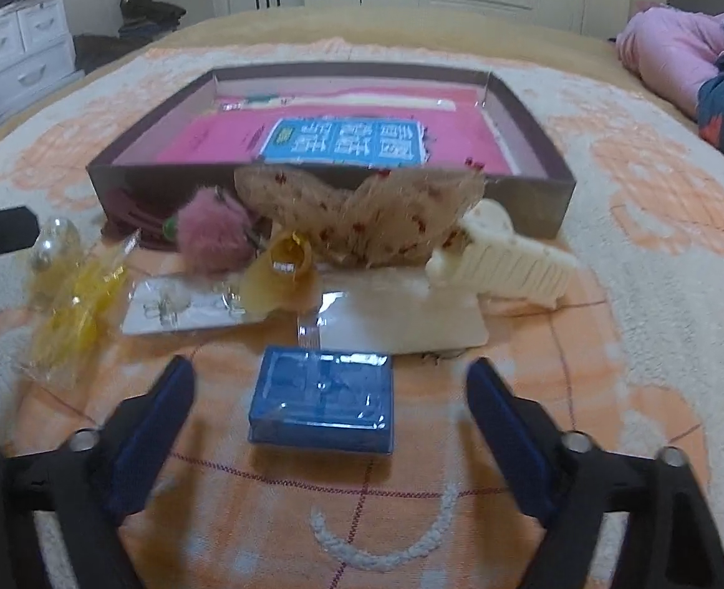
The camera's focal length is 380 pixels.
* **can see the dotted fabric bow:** YES
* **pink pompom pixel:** [212, 226]
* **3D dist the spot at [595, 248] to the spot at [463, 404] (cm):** 13.6
